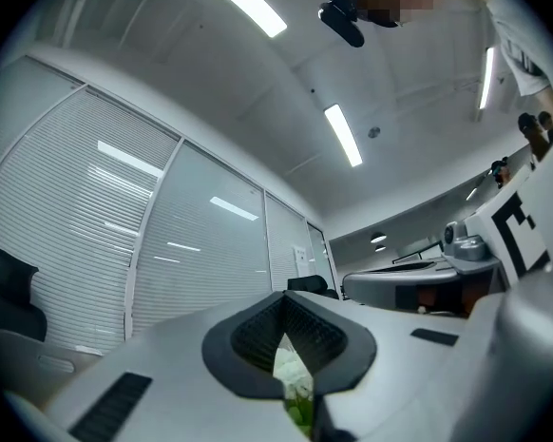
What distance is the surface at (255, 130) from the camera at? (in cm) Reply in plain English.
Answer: The surface at (255, 130) is at a depth of 222.8 centimetres.
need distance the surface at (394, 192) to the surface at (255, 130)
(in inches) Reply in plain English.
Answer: Going straight from the surface at (394, 192) to the surface at (255, 130) covers 123.9 inches.
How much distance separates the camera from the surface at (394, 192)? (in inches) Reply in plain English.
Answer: The distance from the camera to the surface at (394, 192) is 101.3 inches.
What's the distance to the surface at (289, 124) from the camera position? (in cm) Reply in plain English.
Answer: The distance between the lens and the surface at (289, 124) is 219.6 centimetres.
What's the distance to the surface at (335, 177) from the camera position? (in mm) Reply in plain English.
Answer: From where the picture was taken, the surface at (335, 177) is about 3318 millimetres away.
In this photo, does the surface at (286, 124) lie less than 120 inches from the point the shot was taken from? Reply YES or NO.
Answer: YES
